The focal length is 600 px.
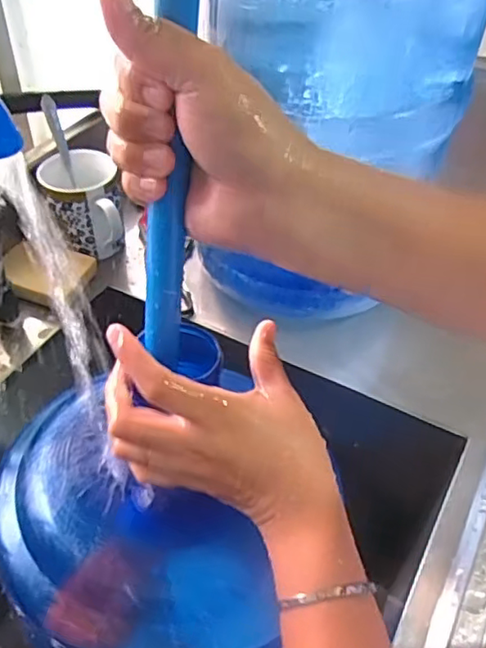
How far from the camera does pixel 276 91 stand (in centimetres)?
61.2

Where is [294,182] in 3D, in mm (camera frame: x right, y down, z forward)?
(22, -63, 281)

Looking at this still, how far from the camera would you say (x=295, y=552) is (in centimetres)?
31.4

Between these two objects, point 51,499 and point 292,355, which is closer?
point 51,499

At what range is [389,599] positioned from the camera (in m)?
0.78

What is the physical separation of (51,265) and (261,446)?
0.14 m

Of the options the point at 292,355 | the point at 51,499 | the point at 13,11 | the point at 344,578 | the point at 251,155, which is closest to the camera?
the point at 251,155

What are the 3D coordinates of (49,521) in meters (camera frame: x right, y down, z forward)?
(-0.126, 0.128, 0.370)

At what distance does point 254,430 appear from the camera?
0.32m

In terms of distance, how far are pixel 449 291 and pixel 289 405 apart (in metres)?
0.10

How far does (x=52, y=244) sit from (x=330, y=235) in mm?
136

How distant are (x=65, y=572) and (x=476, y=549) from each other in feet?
1.06

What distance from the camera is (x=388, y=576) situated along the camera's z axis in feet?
2.55

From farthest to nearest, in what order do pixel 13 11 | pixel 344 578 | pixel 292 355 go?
pixel 13 11 > pixel 292 355 > pixel 344 578

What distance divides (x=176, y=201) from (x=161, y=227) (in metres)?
0.01

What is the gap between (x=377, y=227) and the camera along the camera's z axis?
0.29 metres

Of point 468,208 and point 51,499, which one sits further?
point 51,499

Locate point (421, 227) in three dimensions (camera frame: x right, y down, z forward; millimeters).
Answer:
(85, -45, 300)

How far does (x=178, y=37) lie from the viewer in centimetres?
26.8

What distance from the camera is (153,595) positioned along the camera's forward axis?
0.36 m

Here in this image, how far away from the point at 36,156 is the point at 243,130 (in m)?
0.51

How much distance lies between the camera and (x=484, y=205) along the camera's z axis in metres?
0.32

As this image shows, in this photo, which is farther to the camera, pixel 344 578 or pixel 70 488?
pixel 70 488
